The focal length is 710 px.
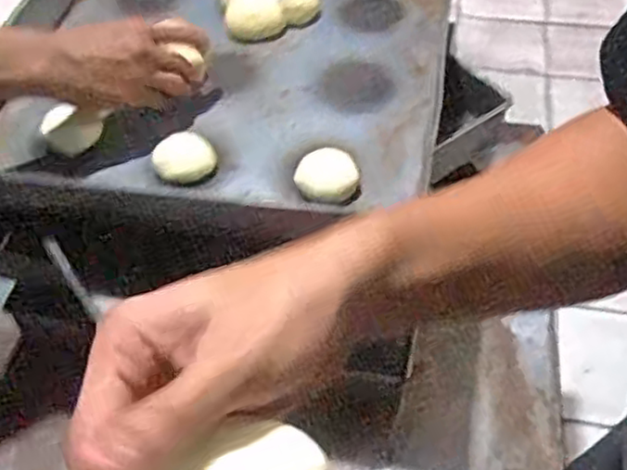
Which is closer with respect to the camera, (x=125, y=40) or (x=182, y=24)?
(x=125, y=40)

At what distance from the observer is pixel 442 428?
0.75m

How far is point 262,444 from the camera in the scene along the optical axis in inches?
10.06

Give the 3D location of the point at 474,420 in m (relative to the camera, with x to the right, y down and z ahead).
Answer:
(0.169, 0.195, 0.758)

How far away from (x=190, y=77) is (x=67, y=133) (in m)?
0.14

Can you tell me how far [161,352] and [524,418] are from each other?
58.6 centimetres

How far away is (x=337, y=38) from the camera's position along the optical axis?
0.79 metres

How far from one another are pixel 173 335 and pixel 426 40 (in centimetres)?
59.0

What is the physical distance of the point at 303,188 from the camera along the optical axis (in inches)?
25.10

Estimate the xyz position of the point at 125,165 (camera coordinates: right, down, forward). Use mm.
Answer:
(-179, -66, 674)

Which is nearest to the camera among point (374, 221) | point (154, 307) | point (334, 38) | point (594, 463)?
point (154, 307)

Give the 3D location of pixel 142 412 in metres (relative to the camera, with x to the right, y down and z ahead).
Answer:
(-0.056, 0.059, 0.233)

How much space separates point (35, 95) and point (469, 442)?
54.7 cm

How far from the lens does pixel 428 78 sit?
2.416 feet

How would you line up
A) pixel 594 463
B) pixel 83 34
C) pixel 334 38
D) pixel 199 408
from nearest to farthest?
pixel 199 408 < pixel 83 34 < pixel 594 463 < pixel 334 38

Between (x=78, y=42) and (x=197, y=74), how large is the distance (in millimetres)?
128

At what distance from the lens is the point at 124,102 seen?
671mm

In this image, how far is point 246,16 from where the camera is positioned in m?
0.79

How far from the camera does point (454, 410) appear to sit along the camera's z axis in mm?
761

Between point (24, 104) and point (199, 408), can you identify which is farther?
point (24, 104)

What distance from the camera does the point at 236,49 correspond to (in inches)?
29.70

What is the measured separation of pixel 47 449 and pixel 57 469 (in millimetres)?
24

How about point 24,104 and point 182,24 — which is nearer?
point 24,104
